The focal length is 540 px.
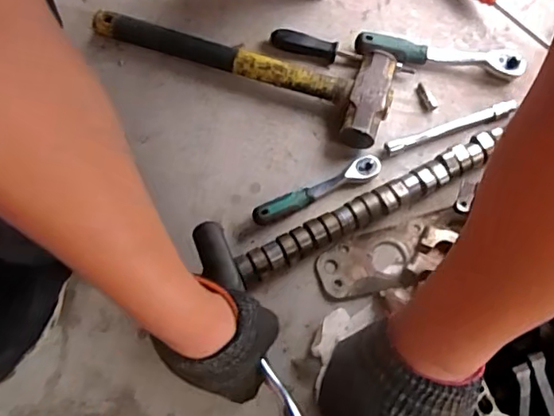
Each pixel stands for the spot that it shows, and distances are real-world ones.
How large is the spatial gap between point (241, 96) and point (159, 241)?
34.5 cm

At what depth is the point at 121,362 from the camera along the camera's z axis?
53.0 centimetres

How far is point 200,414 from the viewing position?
1.711 feet

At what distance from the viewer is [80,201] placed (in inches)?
10.88

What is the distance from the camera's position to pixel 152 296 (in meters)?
0.33

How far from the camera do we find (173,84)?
0.64m

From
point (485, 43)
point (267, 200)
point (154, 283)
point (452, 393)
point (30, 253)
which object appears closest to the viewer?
point (154, 283)

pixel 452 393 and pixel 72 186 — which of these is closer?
pixel 72 186

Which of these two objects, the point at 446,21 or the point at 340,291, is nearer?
the point at 340,291

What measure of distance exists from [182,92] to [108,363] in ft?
1.03

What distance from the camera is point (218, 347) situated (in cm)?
37.7

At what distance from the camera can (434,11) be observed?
696 millimetres

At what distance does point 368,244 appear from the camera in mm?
578

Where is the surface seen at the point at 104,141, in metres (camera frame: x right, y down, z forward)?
(-0.091, -0.035, 0.283)

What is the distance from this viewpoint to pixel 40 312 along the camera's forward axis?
503 mm

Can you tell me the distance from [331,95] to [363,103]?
4.1 cm

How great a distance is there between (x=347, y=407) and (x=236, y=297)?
0.11 metres

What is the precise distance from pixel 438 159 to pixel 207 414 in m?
0.36

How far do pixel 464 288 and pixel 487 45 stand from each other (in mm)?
497

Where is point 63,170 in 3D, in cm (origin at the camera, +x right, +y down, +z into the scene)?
(-10.5, -1.9, 26.4)

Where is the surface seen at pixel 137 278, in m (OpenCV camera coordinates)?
(-0.082, 0.041, 0.316)

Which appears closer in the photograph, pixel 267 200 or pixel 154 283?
pixel 154 283

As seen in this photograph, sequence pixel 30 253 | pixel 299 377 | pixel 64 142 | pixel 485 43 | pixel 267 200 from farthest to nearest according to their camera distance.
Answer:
pixel 485 43 → pixel 267 200 → pixel 299 377 → pixel 30 253 → pixel 64 142
